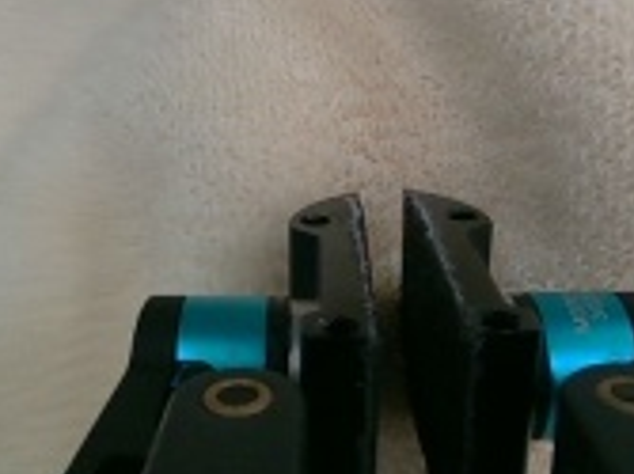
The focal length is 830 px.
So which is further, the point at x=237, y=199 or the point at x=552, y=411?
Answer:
the point at x=237, y=199
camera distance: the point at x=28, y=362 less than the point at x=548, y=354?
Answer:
no
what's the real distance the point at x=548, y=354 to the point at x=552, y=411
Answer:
0.5 cm
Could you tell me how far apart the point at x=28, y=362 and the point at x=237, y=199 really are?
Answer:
4.1 cm
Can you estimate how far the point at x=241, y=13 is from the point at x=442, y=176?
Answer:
4.8 cm
